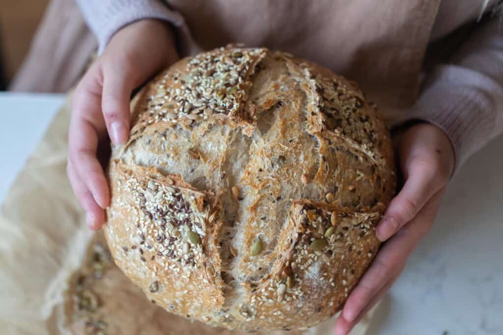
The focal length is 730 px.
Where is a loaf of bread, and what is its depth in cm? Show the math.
Location: (249, 190)
Opposite edges: (139, 313), (352, 84)
Apparent size = sqrt((352 - 139)**2 + (313 - 84)**2) = 313 px
True size ~ 22.5 cm
Distance from the camera = focal length * true size / apparent size = 730 * 22.5 / 313 = 52.5 cm
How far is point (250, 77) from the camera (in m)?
0.542
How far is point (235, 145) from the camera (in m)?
0.523
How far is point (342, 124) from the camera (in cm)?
53.0
